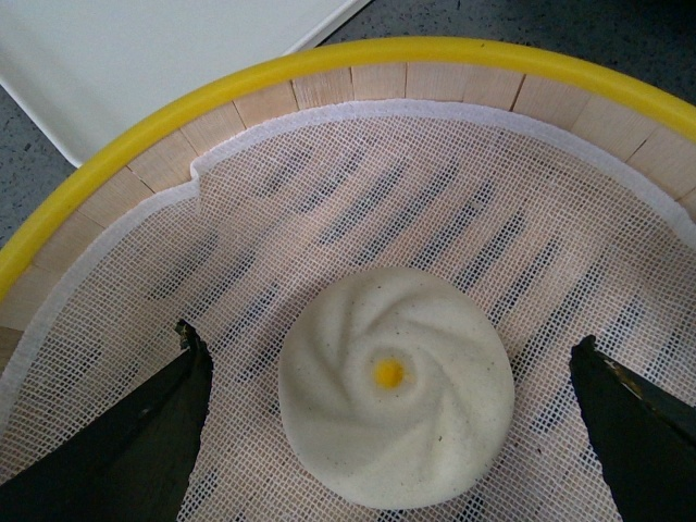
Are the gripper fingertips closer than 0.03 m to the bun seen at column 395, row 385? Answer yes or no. yes
